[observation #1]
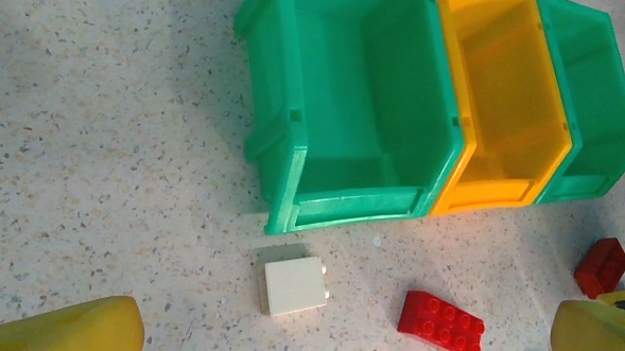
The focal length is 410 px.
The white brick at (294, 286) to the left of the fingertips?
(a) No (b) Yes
b
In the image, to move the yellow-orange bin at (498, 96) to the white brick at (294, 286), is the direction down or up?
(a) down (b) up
a
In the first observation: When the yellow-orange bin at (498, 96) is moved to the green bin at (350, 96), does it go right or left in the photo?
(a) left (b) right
a
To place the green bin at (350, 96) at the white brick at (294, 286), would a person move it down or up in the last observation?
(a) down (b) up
a
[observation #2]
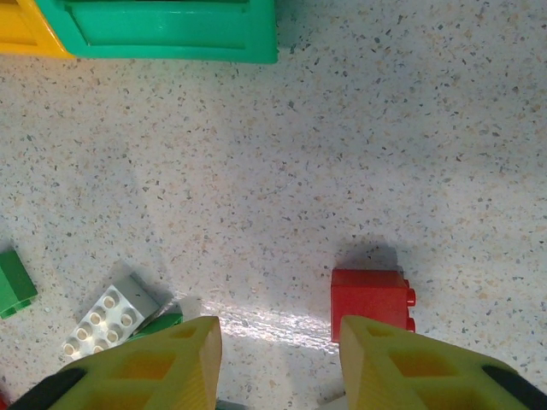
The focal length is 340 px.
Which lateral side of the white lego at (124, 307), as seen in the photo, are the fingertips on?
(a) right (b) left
a
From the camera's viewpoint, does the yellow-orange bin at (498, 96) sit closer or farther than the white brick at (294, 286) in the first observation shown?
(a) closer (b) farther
b
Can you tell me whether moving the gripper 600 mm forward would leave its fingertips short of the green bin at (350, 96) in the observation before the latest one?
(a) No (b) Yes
a
